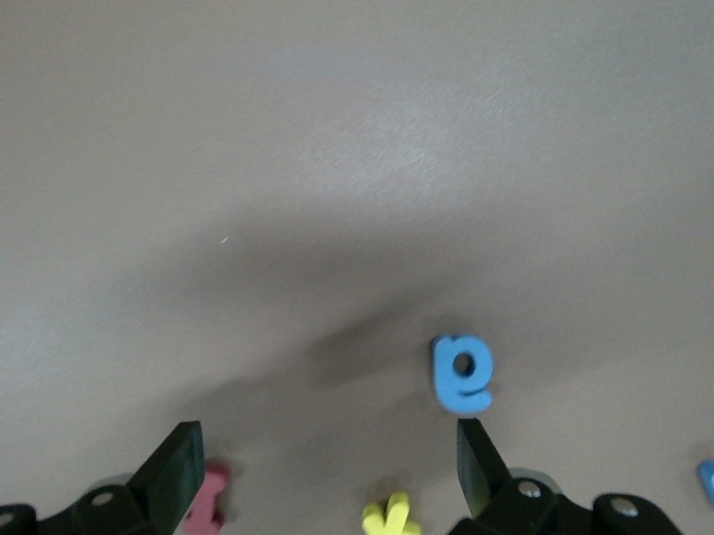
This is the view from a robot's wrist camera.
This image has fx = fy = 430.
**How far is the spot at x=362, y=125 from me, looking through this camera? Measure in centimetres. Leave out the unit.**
17.5

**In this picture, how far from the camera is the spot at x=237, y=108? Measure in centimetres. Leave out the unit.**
17.5

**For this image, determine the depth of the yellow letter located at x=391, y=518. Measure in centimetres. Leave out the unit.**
19.2

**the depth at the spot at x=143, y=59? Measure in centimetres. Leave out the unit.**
17.3

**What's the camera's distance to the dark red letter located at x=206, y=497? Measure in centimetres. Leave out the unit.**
19.1

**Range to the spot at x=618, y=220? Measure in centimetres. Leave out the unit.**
17.8

